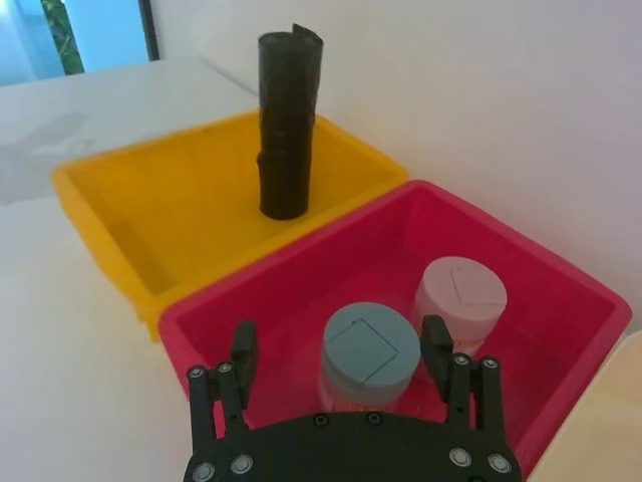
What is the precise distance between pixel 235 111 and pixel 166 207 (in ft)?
0.74

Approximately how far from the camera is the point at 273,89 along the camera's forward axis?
29.7 cm

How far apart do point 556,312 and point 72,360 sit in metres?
0.34

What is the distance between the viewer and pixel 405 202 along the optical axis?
0.33 meters

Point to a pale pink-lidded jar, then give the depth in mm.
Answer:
(460,297), 228 mm

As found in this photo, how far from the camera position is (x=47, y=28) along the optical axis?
1542 millimetres

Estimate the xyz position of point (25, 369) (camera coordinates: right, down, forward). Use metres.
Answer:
(-0.198, 0.086, 0.262)

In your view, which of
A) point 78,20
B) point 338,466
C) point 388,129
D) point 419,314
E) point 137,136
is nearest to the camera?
point 338,466

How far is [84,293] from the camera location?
1.017 ft

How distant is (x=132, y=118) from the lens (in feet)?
1.70

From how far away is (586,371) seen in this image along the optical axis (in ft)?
0.69

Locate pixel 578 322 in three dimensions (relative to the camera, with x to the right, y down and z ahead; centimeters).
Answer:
(17.8, 5.7, 27.1)

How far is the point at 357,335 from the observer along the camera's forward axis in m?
0.20

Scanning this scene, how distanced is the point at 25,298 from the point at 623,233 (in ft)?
1.51

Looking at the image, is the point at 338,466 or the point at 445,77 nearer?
the point at 338,466

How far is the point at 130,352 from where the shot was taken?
10.88 inches

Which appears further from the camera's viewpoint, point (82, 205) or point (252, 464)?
point (82, 205)

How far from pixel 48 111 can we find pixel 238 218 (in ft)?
1.11

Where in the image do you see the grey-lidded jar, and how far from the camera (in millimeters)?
(370, 353), 195 millimeters
